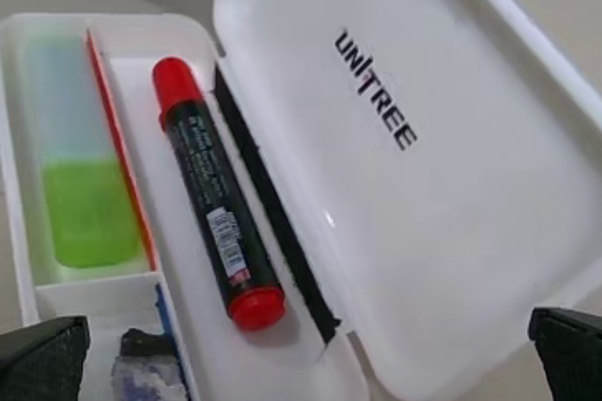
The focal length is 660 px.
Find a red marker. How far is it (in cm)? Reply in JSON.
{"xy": [244, 274], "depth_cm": 18.9}
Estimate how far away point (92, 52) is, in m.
0.250
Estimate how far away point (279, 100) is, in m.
0.237
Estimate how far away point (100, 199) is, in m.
0.205
